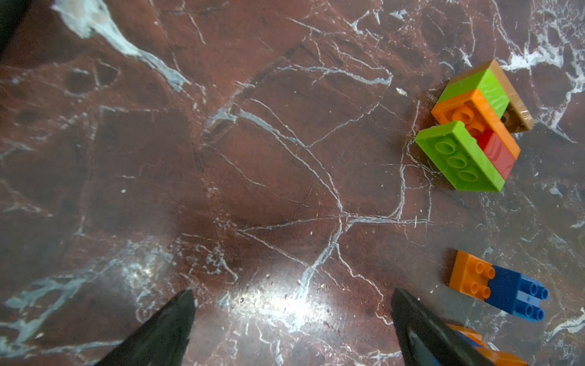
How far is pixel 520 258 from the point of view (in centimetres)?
21.1

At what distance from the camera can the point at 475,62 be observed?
0.19m

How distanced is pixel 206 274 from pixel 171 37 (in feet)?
0.42

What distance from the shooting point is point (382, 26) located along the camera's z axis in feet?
0.52

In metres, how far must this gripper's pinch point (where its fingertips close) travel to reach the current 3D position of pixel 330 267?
0.06

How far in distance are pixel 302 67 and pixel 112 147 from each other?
0.394ft

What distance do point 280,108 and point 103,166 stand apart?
4.02 inches

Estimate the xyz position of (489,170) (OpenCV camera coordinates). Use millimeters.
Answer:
(144, -9, 149)

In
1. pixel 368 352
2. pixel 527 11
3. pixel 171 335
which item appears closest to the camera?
pixel 171 335

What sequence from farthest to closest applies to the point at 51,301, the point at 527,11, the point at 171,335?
the point at 527,11 → the point at 51,301 → the point at 171,335

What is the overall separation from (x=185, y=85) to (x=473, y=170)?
0.20 metres

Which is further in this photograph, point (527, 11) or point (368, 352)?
point (527, 11)

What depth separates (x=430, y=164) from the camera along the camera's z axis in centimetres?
17.4

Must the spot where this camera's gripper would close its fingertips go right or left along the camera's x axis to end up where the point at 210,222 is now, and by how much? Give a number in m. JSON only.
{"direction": "left", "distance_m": 0.048}

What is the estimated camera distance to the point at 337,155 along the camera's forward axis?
14.7cm

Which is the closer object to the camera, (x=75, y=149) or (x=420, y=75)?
(x=75, y=149)

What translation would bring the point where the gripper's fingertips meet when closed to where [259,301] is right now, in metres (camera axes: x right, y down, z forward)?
(-0.021, 0.021, 0.035)

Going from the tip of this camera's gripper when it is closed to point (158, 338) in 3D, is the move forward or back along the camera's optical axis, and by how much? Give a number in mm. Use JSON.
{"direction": "back", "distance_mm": 24}

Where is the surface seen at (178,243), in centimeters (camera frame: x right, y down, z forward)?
(-6.5, 3.3, 11.7)

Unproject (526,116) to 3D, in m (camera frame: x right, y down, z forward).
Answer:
(0.185, -0.048, 0.161)

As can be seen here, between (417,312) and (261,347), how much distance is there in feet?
0.33

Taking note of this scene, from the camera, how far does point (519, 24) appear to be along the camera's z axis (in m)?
0.21

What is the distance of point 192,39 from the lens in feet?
0.39

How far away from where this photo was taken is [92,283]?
0.10 meters

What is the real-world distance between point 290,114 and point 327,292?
118 mm

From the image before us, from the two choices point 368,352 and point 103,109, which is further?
point 368,352

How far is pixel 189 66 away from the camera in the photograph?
11.8 centimetres
